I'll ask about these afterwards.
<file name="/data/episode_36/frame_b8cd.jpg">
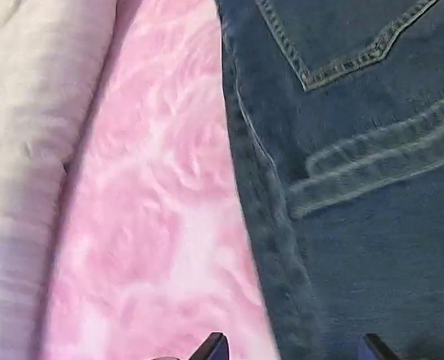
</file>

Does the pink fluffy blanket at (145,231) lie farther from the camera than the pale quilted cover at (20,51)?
Nope
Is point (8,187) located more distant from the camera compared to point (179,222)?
Yep
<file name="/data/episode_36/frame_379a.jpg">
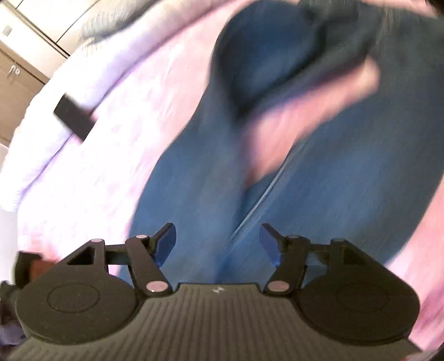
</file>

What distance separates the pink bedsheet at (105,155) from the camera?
The range from the camera to the pink bedsheet at (105,155) is 35.3 cm.
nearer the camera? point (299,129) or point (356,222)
Comparing how far point (299,129) and point (356,222) are from the camera, the nearer is point (356,222).
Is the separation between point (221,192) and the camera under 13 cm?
Nope
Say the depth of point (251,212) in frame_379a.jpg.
The image puts point (251,212) in frame_379a.jpg at a depth of 19.5 cm.
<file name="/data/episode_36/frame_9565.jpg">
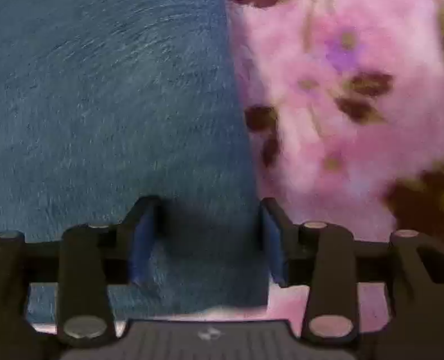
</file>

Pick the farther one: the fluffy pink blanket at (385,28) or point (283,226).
For the fluffy pink blanket at (385,28) versus point (283,226), the deeper object is the fluffy pink blanket at (385,28).
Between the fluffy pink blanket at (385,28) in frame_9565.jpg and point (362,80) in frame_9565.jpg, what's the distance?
The fluffy pink blanket at (385,28) in frame_9565.jpg and point (362,80) in frame_9565.jpg sit about 3.0 cm from each other.
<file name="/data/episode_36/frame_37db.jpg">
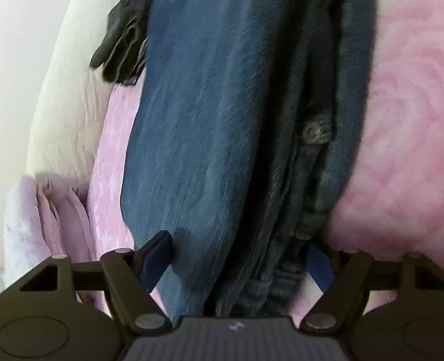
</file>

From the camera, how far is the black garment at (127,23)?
Seen from the camera, the black garment at (127,23) lies at a depth of 47.5 cm.
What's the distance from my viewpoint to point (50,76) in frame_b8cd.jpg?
The distance from the camera to point (50,76) in frame_b8cd.jpg comes out to 47.7 cm.
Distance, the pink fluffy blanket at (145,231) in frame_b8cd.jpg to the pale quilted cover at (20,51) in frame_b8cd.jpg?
Measured in 3D, the distance from the pink fluffy blanket at (145,231) in frame_b8cd.jpg to the pale quilted cover at (20,51) in frame_b8cd.jpg is 32.6 cm.
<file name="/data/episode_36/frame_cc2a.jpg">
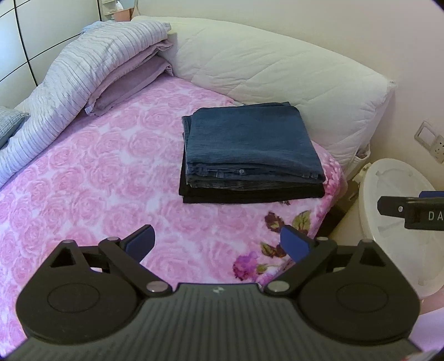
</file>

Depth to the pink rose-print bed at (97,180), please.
In this image, the depth of the pink rose-print bed at (97,180) is roughly 51.8 cm.
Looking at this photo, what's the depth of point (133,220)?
Seen from the camera, point (133,220) lies at a depth of 44.7 cm.
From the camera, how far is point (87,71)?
By my estimate, point (87,71) is 55.6 cm from the camera.
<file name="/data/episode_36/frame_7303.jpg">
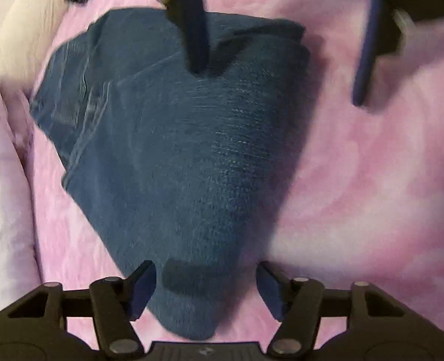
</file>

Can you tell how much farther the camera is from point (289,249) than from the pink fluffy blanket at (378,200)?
Relative to the camera, point (289,249) is deeper than the pink fluffy blanket at (378,200) by 2.8 cm.
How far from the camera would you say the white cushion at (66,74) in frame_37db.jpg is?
The white cushion at (66,74) in frame_37db.jpg is at a depth of 78.3 cm.
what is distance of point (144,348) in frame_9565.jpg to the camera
Measured from the camera, point (144,348) in frame_9565.jpg is 6.2 cm away.
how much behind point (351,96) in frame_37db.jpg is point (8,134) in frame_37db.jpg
The extra depth of point (8,134) in frame_37db.jpg over point (351,96) in frame_37db.jpg is 84.4 cm.
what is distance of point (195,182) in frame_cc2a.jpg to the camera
Point (195,182) in frame_cc2a.jpg appears at a camera distance of 44.4 cm.
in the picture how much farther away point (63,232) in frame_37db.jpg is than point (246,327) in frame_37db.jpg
The distance from the camera to point (63,232) in frame_37db.jpg minus the distance to point (246,327) in frame_37db.jpg comes out to 77.0 cm.
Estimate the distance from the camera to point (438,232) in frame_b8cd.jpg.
Point (438,232) in frame_b8cd.jpg sits 18.8 cm from the camera.
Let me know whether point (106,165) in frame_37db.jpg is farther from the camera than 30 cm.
Yep
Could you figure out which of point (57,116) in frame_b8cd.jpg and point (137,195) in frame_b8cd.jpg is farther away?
Between point (137,195) in frame_b8cd.jpg and point (57,116) in frame_b8cd.jpg, the one that lies farther from the camera is point (57,116) in frame_b8cd.jpg.
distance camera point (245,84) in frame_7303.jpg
The z-distance from the camera to point (245,84) in frame_7303.jpg is 15.2 cm.
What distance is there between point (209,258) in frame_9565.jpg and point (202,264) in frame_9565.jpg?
Measured point to point, point (209,258) in frame_9565.jpg and point (202,264) in frame_9565.jpg are 0.4 cm apart.
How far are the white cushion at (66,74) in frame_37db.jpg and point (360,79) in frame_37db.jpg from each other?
The 3D distance between the white cushion at (66,74) in frame_37db.jpg and point (360,79) in frame_37db.jpg comes to 91.2 cm.
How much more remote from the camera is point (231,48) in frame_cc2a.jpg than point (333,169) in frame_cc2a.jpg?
Relative to the camera, point (231,48) in frame_cc2a.jpg is deeper than point (333,169) in frame_cc2a.jpg by 8.9 cm.
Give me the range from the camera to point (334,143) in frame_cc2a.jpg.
Point (334,143) in frame_cc2a.jpg has a depth from the camera of 56.7 cm.
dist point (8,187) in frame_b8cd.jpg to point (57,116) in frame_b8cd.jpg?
From point (8,187) in frame_b8cd.jpg to point (57,116) in frame_b8cd.jpg it is 10.2 cm.
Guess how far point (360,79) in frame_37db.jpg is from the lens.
The distance between the lens and point (360,79) in frame_37db.jpg is 11.8 cm.
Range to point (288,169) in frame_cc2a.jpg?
Along the camera's viewing axis, point (288,169) in frame_cc2a.jpg is 42.5 cm out.
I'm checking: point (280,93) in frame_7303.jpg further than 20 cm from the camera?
Nope
